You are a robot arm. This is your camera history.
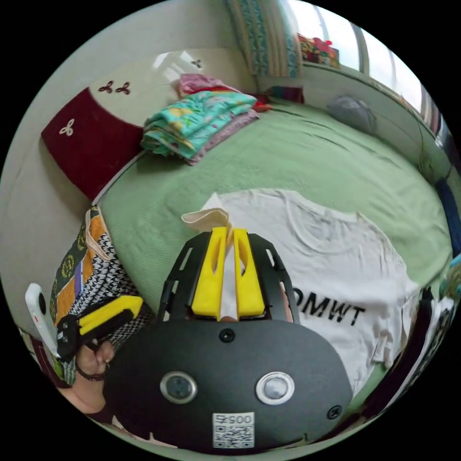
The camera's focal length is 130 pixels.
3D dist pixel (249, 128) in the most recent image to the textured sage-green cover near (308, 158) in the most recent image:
13.8 inches
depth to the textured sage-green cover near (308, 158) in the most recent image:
15.2 inches
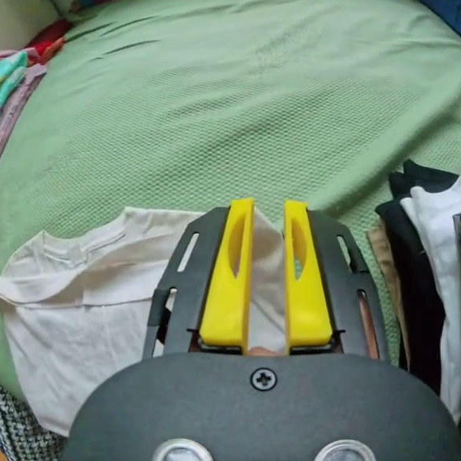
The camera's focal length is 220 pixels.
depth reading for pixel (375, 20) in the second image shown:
14.2 inches
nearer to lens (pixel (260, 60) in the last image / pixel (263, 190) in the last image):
pixel (263, 190) in the last image
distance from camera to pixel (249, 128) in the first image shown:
21.6 inches
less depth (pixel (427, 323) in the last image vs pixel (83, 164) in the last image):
pixel (427, 323) in the last image
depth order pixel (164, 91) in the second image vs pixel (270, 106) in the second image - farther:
pixel (164, 91) in the second image
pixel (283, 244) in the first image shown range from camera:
10.2 inches
